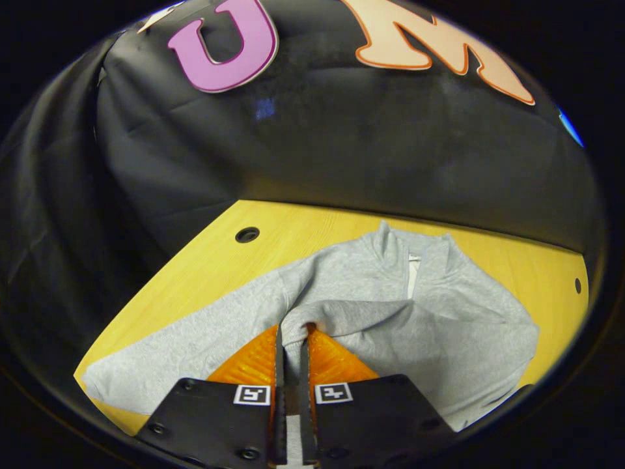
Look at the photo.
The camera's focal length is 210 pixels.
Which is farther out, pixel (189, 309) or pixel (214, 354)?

Pixel (189, 309)

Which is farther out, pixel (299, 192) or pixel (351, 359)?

Pixel (299, 192)

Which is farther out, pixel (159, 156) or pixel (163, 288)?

Pixel (159, 156)

